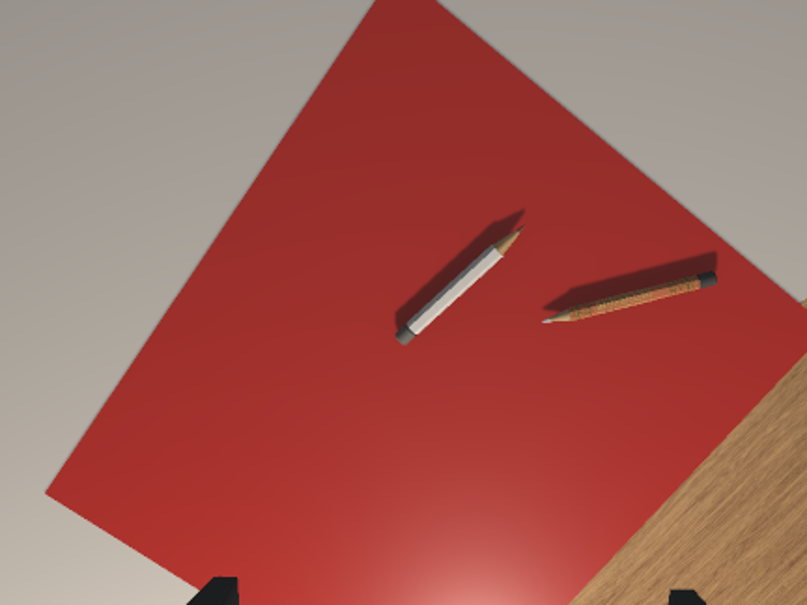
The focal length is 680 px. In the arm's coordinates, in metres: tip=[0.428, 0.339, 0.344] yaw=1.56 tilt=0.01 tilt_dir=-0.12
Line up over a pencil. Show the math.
Pencil: at (456, 288)
Spot straight below the gripper: (461, 292)
Error right in the image ≈ -0.003 m
Error up in the image ≈ 0.003 m
Image right, in the arm's axes = (cos(yaw), sin(yaw)) = (cos(1.56), sin(1.56)) = (0.011, 1.000)
Image up, in the arm's axes = (-sin(yaw), cos(yaw)) = (-1.000, 0.011)
Move = error right × image right + error up × image up = -0.003 × (0.011, 1.000) + 0.003 × (-1.000, 0.011) = (-0.003, -0.003) m
New position = tip + move = (0.428, 0.339) + (-0.003, -0.003) = (0.425, 0.336) m
Length of the move = √((-0.003)² + (-0.003)²) = 0.004 m
Lined up already (within 0.02 m)? 0.004 < 0.02, so yes
